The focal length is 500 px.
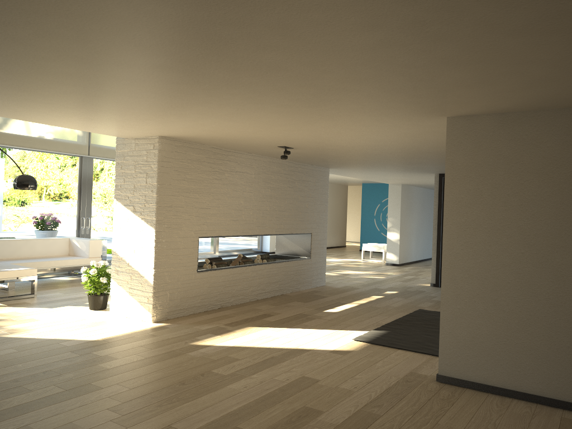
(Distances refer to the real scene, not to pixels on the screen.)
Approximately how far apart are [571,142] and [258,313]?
3781 mm

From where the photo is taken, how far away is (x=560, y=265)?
323 centimetres

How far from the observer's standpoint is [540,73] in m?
2.49

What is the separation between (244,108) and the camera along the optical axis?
3619 millimetres

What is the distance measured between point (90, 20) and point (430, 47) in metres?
1.43

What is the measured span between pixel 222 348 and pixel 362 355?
121 cm

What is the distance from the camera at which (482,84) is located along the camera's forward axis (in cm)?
274

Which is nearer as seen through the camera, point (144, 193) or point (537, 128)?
point (537, 128)

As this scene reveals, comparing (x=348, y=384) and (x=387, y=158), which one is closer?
(x=348, y=384)

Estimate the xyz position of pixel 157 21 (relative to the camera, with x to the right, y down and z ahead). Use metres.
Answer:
(-0.51, -0.74, 1.98)

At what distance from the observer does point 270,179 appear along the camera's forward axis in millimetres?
6864

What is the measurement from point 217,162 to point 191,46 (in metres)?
3.70

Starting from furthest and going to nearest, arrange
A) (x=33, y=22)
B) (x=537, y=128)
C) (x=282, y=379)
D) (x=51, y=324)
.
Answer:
(x=51, y=324) > (x=282, y=379) > (x=537, y=128) > (x=33, y=22)

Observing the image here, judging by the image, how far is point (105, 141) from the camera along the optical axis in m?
9.32

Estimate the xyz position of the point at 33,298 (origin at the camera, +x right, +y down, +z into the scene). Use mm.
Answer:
(-3184, 1139, 6240)

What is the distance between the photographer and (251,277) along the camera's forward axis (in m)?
6.56

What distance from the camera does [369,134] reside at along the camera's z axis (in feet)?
15.1

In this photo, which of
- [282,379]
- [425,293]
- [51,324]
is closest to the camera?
[282,379]

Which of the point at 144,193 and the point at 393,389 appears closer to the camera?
the point at 393,389

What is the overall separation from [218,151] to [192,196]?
2.29 ft

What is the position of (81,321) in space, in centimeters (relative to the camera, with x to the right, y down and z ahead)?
(-211, 117, 512)

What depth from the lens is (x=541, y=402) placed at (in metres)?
3.26

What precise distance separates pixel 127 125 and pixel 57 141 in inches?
184
